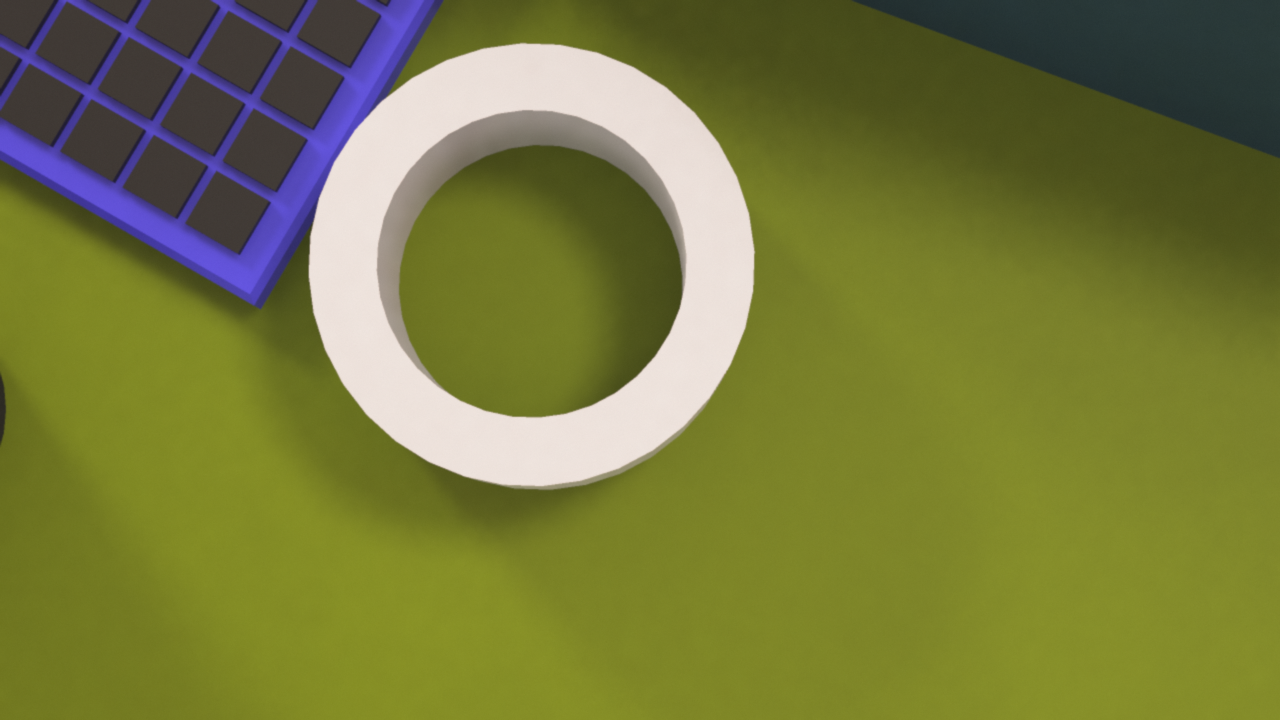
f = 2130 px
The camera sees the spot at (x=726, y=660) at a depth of 56.1 cm.
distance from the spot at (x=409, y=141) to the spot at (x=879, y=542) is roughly 16.3 cm
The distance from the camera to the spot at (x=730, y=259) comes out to 52.1 cm.
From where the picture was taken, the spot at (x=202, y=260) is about 55.5 cm away.
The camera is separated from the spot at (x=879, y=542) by 56.4 cm.
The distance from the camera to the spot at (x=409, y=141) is 52.4 cm.
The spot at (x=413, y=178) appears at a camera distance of 53.5 cm.
